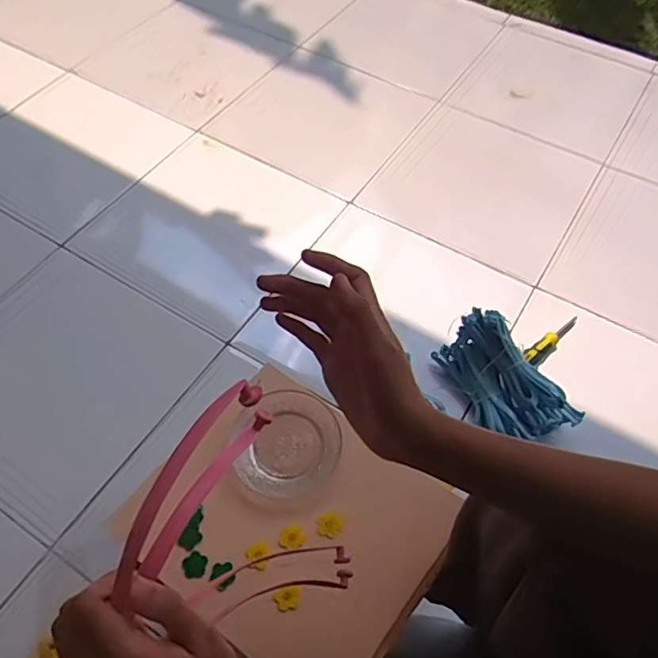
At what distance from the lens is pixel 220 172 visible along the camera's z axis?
1.18 metres

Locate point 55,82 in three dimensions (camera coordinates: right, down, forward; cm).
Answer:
(-61.6, -55.5, 127.0)

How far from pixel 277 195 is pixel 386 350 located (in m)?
0.88

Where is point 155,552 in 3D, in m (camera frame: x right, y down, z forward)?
(-0.100, 0.129, 0.318)

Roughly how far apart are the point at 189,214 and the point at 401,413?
0.82 m

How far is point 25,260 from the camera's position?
3.380 feet

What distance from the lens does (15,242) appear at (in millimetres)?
1040

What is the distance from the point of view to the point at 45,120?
4.049 feet

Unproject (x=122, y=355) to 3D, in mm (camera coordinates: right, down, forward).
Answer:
(-339, 44, 911)

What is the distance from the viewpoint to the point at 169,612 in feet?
0.89

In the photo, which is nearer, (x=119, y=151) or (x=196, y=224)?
(x=196, y=224)

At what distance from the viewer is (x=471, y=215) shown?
1.30 m

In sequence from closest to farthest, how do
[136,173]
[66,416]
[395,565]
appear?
[395,565] → [66,416] → [136,173]

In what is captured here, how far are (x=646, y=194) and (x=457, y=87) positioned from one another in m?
0.46

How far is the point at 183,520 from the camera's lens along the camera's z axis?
0.34 metres

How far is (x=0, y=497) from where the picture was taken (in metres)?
0.79

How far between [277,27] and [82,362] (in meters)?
0.97

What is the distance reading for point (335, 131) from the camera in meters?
1.35

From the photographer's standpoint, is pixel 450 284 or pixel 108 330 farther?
pixel 450 284

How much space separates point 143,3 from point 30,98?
0.39 metres

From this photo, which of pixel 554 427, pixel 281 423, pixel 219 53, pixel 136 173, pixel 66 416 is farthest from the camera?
pixel 219 53

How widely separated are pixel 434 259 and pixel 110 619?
91.6cm

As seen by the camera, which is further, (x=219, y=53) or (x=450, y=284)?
(x=219, y=53)
